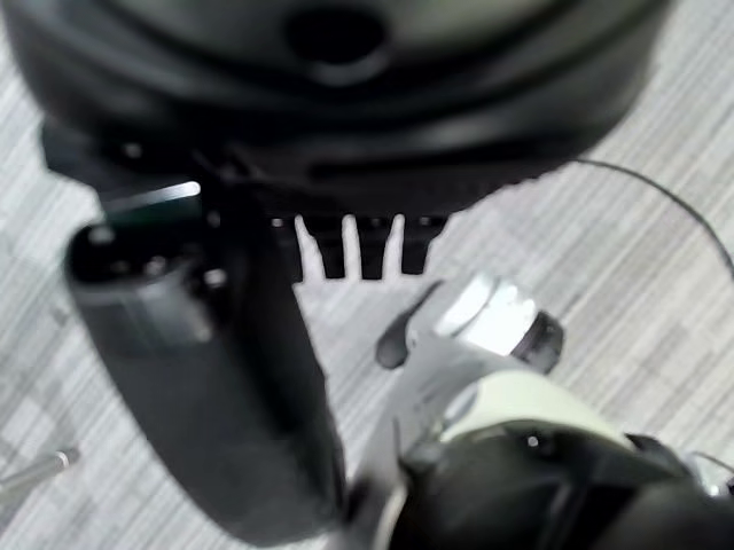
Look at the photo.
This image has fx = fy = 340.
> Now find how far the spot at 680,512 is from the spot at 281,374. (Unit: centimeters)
9.0
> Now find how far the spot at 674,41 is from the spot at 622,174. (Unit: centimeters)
23.0
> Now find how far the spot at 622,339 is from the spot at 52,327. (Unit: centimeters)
105.1
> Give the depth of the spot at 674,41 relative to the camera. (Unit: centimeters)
55.1
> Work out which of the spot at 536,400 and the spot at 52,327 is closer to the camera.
spot at 536,400
